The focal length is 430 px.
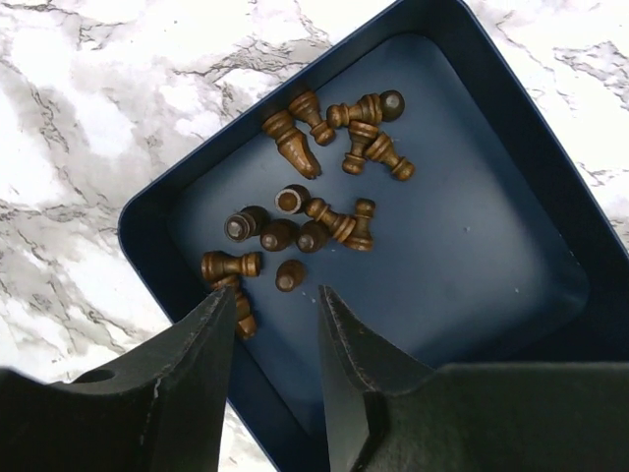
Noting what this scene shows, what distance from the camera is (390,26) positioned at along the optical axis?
200mm

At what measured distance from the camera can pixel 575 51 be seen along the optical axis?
8.82 inches

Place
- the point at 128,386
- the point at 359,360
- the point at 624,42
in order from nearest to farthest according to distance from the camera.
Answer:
the point at 128,386
the point at 359,360
the point at 624,42

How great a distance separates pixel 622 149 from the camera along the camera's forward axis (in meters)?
0.228

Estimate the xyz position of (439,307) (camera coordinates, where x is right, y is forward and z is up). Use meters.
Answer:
(0.071, 0.244, -0.040)

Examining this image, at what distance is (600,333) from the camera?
21.1 centimetres

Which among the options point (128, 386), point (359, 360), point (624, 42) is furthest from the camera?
point (624, 42)

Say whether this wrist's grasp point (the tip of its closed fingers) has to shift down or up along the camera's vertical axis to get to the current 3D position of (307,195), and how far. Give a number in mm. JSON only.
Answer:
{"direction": "up", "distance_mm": 43}

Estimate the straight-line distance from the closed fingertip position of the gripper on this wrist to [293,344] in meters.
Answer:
0.114

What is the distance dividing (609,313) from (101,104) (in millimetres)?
297

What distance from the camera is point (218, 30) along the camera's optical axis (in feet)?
0.776

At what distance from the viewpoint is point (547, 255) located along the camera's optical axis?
0.773ft

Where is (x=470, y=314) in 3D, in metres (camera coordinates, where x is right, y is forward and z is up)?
(0.088, 0.243, -0.044)

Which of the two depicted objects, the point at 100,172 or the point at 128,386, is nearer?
the point at 128,386

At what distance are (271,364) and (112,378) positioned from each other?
19.5 cm

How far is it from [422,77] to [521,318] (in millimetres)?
143

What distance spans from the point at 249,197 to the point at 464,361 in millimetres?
156

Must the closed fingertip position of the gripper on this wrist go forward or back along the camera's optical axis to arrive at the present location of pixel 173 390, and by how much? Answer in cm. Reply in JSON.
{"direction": "back", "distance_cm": 8.3}

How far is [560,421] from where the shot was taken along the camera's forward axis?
0.032 meters

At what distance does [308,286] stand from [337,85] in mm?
114

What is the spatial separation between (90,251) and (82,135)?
71mm

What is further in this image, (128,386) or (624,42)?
(624,42)

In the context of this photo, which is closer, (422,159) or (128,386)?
(128,386)

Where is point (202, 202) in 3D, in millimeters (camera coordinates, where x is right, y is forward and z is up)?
(-65, 247, 20)

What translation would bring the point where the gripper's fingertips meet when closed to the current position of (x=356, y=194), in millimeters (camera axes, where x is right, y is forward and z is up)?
(37, 91, 44)

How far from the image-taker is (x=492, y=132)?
0.230m

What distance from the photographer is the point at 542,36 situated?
22.4cm
